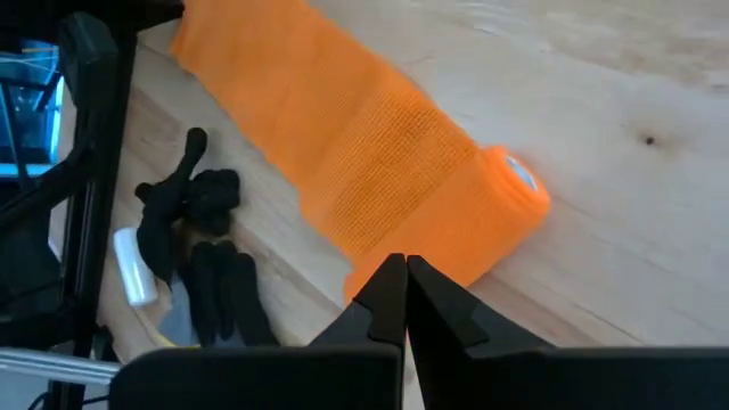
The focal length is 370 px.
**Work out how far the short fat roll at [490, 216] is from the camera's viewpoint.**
15.9 cm.

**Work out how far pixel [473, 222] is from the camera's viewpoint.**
16.4 cm.

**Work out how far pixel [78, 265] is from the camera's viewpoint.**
45.5 cm.

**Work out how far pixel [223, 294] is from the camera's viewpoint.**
27.2 cm.

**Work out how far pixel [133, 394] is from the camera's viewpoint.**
3.5 cm.

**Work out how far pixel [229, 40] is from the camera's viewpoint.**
27.9 cm.

